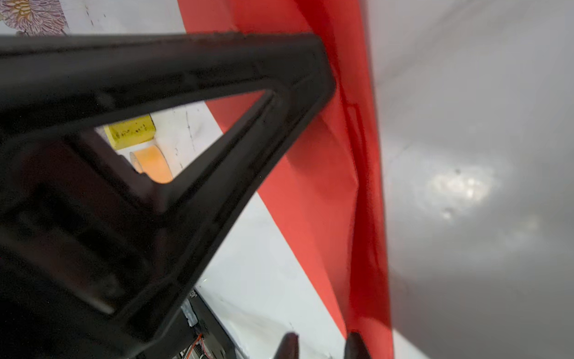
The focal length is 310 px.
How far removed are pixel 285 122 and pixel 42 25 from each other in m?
0.57

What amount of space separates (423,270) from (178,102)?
0.07 m

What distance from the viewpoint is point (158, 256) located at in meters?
0.08

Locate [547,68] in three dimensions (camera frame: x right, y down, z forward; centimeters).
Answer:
(4.0, -1.6, 4.3)

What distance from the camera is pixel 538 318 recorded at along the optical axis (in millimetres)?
58

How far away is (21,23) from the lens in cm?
47.0

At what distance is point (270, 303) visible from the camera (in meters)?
0.18

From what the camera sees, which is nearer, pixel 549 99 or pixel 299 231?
pixel 549 99

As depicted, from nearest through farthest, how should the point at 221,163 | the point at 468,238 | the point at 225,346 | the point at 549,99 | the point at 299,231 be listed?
the point at 549,99 < the point at 468,238 < the point at 221,163 < the point at 299,231 < the point at 225,346

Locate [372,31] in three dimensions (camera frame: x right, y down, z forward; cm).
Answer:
(1.9, -3.1, 6.7)

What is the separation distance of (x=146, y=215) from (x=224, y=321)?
0.811 feet

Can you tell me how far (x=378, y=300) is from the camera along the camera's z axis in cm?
9.6

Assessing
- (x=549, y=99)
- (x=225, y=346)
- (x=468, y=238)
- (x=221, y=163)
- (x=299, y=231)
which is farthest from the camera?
(x=225, y=346)

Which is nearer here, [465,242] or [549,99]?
[549,99]

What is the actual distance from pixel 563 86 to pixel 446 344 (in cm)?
6.8

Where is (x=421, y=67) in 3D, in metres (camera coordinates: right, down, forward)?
(0.028, -0.022, 0.060)

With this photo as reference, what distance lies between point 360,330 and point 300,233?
40 mm

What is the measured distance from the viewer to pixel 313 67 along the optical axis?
74 mm

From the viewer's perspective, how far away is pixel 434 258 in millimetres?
74

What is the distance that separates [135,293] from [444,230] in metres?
0.07

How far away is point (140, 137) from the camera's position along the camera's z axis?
0.26 meters

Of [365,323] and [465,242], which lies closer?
[465,242]

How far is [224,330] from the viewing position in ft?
1.06
